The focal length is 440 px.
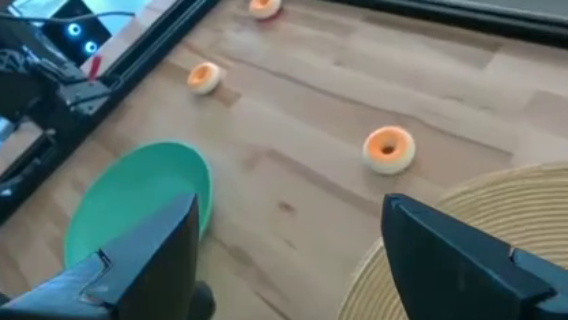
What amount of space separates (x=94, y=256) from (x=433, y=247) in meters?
0.06

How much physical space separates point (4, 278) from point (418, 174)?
1.706 ft

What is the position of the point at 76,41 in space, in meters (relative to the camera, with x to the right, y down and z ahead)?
(-1.014, -0.579, 2.090)

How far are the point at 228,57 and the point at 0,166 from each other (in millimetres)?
424

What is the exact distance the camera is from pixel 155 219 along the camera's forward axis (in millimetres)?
88

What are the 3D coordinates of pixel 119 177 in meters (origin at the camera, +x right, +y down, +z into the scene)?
(-0.209, 0.022, 0.552)

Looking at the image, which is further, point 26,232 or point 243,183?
point 26,232

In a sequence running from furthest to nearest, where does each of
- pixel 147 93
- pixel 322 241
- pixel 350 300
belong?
pixel 147 93, pixel 322 241, pixel 350 300

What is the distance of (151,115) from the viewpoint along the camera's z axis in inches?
24.73

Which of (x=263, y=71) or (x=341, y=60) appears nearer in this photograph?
(x=341, y=60)

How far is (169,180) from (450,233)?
48.0 centimetres

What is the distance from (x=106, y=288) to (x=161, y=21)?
0.74 meters

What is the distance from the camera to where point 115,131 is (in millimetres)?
641

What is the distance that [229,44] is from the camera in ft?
2.14

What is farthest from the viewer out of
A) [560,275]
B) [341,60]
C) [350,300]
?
[341,60]

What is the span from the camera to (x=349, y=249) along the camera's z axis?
40.3 centimetres

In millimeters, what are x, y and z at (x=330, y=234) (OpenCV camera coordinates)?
(42, 69, 418)

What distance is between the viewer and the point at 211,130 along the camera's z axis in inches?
22.12

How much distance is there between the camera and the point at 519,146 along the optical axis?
396mm

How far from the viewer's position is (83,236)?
51.8 centimetres

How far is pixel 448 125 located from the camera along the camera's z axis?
0.43 m

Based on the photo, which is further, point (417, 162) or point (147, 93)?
point (147, 93)

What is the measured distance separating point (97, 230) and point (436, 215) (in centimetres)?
50.3
